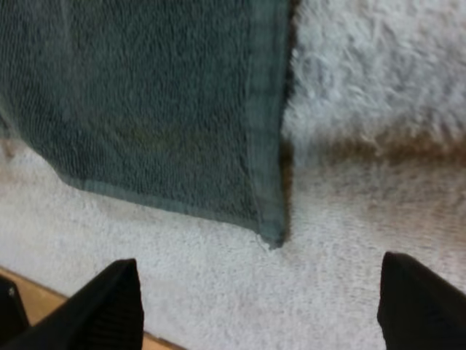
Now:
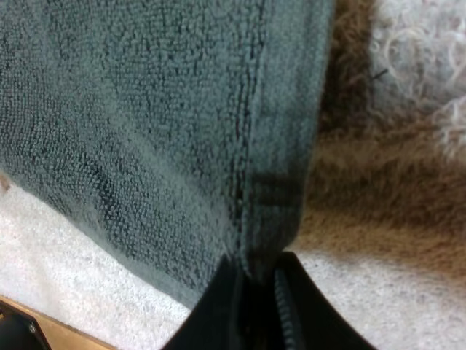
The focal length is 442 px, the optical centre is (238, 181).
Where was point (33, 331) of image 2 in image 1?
[12, 294]
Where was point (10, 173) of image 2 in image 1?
[26, 135]
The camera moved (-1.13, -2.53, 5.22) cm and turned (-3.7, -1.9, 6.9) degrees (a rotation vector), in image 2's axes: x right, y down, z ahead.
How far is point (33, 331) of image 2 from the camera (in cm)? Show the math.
Same point in image 1: (12, 294)
Lens distortion: small
With the camera's turn undone = (12, 294) rotated by (3.7, 1.9, -6.9) degrees = (47, 287)
Shift in y = 287 − 331 = -44 px
Pixels from centre = 287 − 181 = 106 px
Depth = (focal length × move down − pixels from centre × move ahead) / shift = (442 × (-2.53) − 106 × 5.22) / (-44) = (-1118.26 − 553.32) / (-44) = -1671.58 / (-44) = 38.0 cm
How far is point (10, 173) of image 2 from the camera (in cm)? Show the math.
Same point in image 1: (26, 135)
Lens distortion: small
With the camera's turn undone = (26, 135) rotated by (3.7, 1.9, -6.9) degrees = (37, 132)
Shift in y = 132 − 173 = -41 px
Pixels from centre = 132 − 181 = -49 px
Depth = (focal length × move down − pixels from centre × move ahead) / shift = (442 × (-2.53) − (-49) × 5.22) / (-41) = (-1118.26 − (-255.78)) / (-41) = -862.48 / (-41) = 21.0 cm
